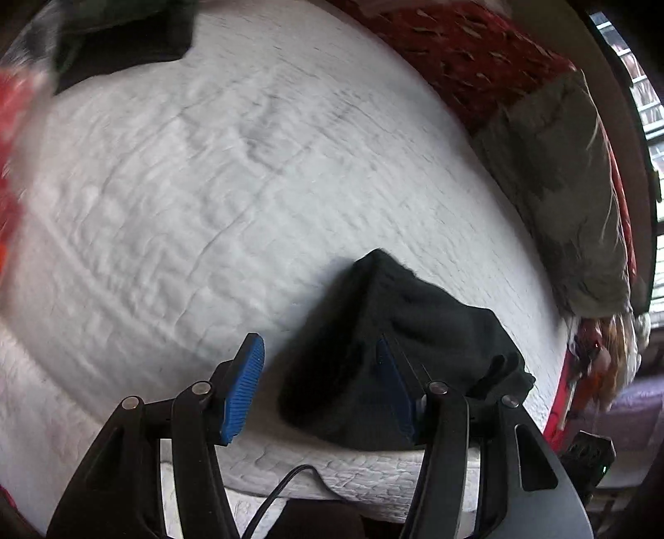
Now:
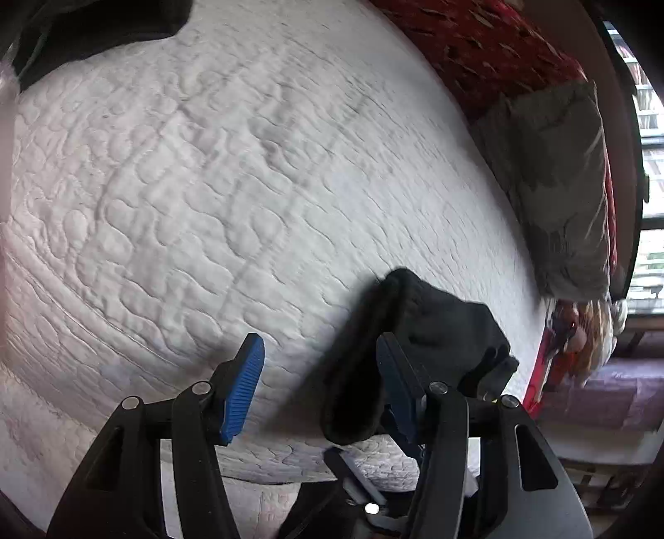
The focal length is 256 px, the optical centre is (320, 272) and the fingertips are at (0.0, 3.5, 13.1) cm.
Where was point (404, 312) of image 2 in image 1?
[377, 286]
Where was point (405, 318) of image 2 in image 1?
[379, 293]
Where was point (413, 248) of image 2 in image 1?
[400, 242]
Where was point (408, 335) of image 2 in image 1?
[390, 319]
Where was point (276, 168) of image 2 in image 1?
[256, 159]
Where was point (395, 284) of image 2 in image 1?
[367, 260]
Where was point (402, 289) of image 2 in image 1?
[375, 263]
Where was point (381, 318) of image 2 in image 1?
[353, 292]
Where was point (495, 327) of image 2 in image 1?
[503, 334]
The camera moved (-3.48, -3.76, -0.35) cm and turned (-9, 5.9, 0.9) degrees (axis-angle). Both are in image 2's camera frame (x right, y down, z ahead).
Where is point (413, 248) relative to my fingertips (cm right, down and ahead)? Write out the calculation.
Same point in image 1: (400, 242)
Lens distortion: small
Without the rotation = (400, 242) rotated by (9, -5.9, -0.9) degrees = (373, 200)
Parallax in y = 200 - 248 = -48 px
Pixels from centre = 200 - 272 = -72 px
Depth = (focal length * move down - pixels from centre * move ahead) / parallax = (256 * (-3.76) - (-72) * (-0.35)) / (-48) = (-962.56 - 25.2) / (-48) = -987.76 / (-48) = 20.6 cm
Right of the camera ~ 7.9 cm
Down from the camera ~ -2.0 cm
From the fingertips = (right, down, depth) - fingertips = (7.9, -2.0, 20.6) - (0.0, 3.5, 13.1) = (7.9, -5.5, 7.5) cm
Between the fingers? no
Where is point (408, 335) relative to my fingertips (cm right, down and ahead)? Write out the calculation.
Same point in image 1: (390, 319)
Lens distortion: small
Without the rotation = (390, 319) rotated by (9, -5.9, -0.9) degrees = (362, 277)
Parallax in y = 277 - 335 = -58 px
Pixels from centre = 277 - 272 = 5 px
Depth = (focal length * move down - pixels from centre * move ahead) / parallax = (256 * (-3.76) - 5 * (-0.35)) / (-58) = (-962.56 - (-1.75)) / (-58) = -960.81 / (-58) = 16.6 cm
Right of the camera ~ 6.1 cm
Down from the camera ~ 4.3 cm
From the fingertips = (right, down, depth) - fingertips = (6.1, 4.3, 16.6) - (0.0, 3.5, 13.1) = (6.1, 0.8, 3.5) cm
Between the fingers? no
